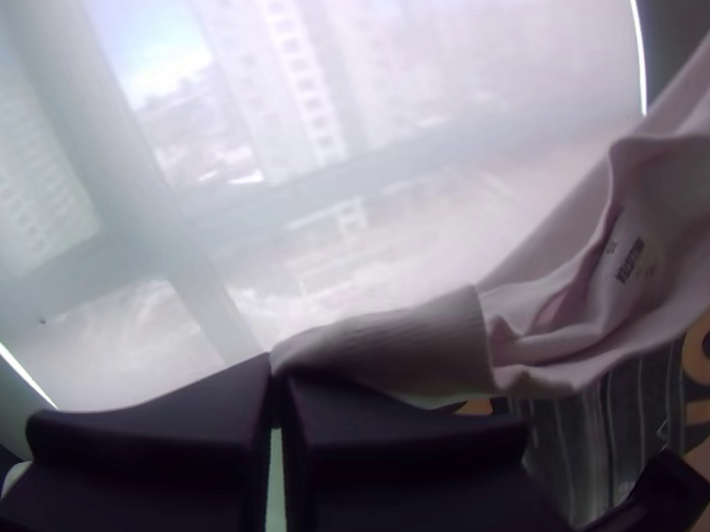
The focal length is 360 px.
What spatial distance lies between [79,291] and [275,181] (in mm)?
478

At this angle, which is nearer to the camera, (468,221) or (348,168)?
(348,168)

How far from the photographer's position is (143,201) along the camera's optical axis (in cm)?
56.2

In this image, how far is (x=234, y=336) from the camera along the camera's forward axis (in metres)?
0.785

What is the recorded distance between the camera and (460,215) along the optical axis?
0.789m

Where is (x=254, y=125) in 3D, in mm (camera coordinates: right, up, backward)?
(-163, 241, -566)

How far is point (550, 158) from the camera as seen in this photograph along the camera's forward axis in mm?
784

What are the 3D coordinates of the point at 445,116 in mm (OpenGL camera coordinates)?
(192, 290, -659)

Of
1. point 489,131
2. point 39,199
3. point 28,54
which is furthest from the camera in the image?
point 489,131

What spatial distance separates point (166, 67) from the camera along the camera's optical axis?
46.3cm

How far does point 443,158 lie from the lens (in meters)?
0.705

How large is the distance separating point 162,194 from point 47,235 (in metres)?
0.265

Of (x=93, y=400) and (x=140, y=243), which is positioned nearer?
(x=140, y=243)

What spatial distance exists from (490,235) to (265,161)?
1.818 ft

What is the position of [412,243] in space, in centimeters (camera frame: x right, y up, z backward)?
(12.7, 5.0, -78.6)

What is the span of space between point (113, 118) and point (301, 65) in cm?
33.4

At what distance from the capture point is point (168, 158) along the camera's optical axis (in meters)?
0.542

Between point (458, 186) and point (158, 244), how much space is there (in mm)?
629

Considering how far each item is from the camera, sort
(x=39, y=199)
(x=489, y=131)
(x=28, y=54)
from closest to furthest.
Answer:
(x=28, y=54) < (x=39, y=199) < (x=489, y=131)

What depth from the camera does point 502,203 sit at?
0.804 meters

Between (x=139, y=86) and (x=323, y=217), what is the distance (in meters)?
0.421

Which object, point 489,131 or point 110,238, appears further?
point 489,131

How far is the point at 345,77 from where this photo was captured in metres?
0.569
